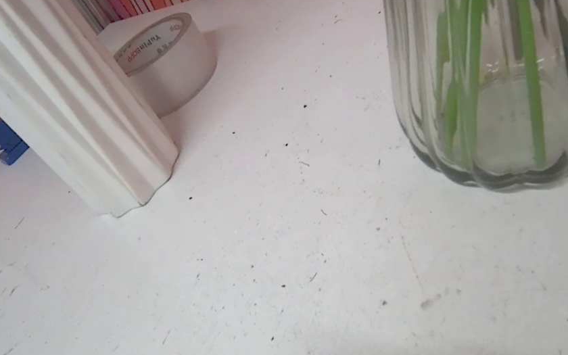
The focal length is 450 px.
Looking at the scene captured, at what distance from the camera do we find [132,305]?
0.270 meters

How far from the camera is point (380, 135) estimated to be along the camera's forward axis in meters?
0.275

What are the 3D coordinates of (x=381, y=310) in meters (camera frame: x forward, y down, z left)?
(0.197, 0.054, -0.042)

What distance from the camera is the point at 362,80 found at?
0.321 meters

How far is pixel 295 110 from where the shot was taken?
1.094 ft

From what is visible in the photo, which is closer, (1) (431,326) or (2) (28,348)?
(1) (431,326)

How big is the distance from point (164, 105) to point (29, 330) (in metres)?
0.207

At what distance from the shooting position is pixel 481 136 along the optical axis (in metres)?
0.191

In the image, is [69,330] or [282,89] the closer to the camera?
[69,330]

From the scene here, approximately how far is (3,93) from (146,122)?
90 mm

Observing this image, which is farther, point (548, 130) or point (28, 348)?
point (28, 348)

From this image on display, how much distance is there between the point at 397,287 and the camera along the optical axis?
0.201 m

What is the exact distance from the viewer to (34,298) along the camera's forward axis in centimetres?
32.2

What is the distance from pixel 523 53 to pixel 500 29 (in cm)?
1.4

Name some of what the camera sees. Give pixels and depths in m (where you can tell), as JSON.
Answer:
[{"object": "tape roll", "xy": [173, 62], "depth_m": 0.406}, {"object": "ribbed glass vase", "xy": [514, 18]}]

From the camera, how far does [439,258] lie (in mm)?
201

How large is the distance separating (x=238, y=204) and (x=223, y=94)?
14.1cm

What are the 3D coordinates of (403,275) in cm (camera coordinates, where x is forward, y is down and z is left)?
(20.4, 4.1, -5.3)
